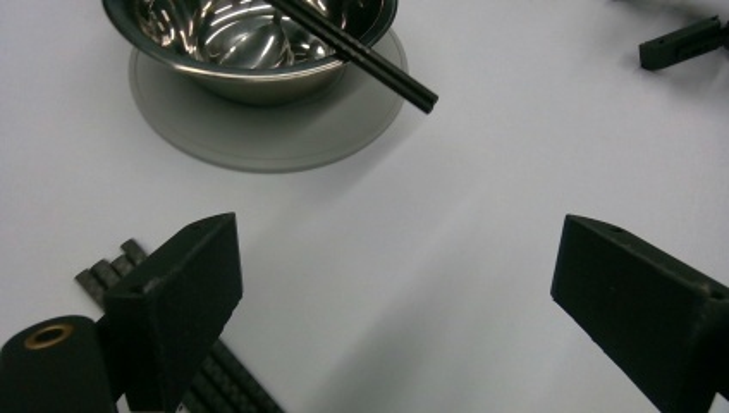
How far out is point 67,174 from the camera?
0.176 metres

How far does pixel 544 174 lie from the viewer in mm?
210

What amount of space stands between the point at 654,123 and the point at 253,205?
10.00 inches

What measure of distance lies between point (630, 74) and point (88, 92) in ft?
1.124

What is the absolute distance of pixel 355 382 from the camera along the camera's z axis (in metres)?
0.149

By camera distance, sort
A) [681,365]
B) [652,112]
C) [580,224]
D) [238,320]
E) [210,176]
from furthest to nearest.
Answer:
[652,112] > [210,176] > [238,320] > [580,224] > [681,365]

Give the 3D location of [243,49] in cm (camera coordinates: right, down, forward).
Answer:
(-6.6, -8.6, 20.2)

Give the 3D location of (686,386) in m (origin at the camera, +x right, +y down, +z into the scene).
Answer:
(0.054, 0.030, 0.063)

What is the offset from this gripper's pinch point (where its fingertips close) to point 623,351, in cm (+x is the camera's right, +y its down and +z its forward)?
(4.1, 2.1, -4.0)

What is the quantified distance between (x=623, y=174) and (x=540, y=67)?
9.0 cm

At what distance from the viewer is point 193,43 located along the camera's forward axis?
0.206m

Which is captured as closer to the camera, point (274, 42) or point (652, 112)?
point (274, 42)

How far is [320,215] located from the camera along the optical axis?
18.1 centimetres

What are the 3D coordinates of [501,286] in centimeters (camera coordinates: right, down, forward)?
(6.4, 3.7, 17.5)

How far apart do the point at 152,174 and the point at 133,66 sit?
0.244 ft

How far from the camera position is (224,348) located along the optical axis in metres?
0.145

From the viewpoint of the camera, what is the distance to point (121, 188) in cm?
17.6

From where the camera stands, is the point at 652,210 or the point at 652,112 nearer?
the point at 652,210

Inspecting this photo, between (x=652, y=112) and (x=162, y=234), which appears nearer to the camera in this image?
(x=162, y=234)

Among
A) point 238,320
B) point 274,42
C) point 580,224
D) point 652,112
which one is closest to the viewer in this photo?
point 580,224

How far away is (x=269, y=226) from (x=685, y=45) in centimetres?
28.7

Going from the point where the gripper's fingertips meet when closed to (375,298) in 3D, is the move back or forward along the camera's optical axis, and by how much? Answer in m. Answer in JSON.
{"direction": "forward", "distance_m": 0.052}

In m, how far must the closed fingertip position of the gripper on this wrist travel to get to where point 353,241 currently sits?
0.066

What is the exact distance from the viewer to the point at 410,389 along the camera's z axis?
15.0 centimetres

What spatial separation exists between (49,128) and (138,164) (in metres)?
0.051

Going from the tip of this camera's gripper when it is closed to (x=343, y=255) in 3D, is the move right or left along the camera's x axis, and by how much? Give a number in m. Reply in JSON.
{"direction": "left", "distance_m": 0.020}

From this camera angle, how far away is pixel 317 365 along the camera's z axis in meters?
0.150
